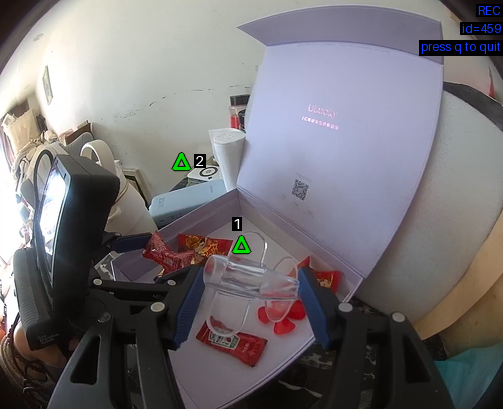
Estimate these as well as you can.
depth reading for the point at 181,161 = 60.0cm
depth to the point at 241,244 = 28.3cm
